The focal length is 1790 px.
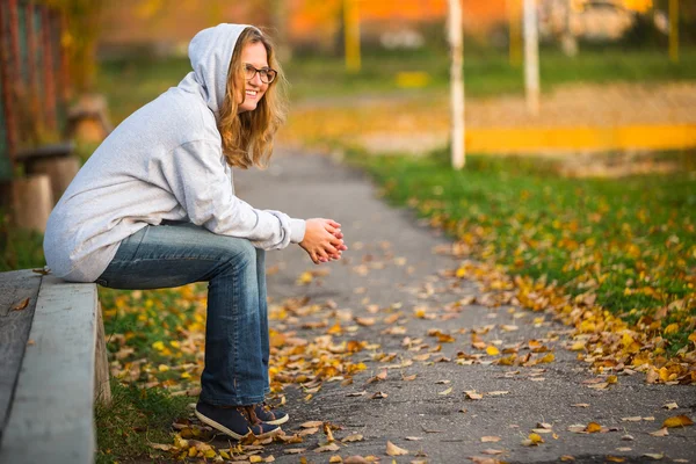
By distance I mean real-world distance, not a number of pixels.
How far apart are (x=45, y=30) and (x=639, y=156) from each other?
30.5 ft

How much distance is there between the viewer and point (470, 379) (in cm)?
872

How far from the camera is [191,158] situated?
7.24 m

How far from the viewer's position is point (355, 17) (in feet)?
195

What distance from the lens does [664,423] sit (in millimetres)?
7272

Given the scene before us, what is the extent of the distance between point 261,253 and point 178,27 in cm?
6612

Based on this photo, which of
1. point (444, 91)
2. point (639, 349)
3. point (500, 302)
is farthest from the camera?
point (444, 91)

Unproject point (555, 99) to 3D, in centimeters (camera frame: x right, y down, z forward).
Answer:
(455, -292, 3926)

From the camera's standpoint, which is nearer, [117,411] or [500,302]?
[117,411]

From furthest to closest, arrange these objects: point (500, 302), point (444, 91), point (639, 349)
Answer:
point (444, 91)
point (500, 302)
point (639, 349)

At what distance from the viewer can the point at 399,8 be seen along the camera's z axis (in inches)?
2546

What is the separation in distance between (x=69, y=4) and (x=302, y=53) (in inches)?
1145

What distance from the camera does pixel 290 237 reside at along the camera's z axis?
7719 millimetres

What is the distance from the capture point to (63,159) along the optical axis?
1743 centimetres

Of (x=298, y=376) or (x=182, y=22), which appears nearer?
(x=298, y=376)

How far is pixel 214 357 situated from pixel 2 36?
957 cm

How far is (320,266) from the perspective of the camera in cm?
1503

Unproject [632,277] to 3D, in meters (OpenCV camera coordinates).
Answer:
(1.80, 0.29, 11.27)

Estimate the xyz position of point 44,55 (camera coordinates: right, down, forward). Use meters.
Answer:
(-4.35, -2.54, 25.62)

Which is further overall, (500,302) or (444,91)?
(444,91)

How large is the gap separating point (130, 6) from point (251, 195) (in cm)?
3850

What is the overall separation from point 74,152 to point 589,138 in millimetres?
10032

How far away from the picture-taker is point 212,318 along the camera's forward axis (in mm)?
7554
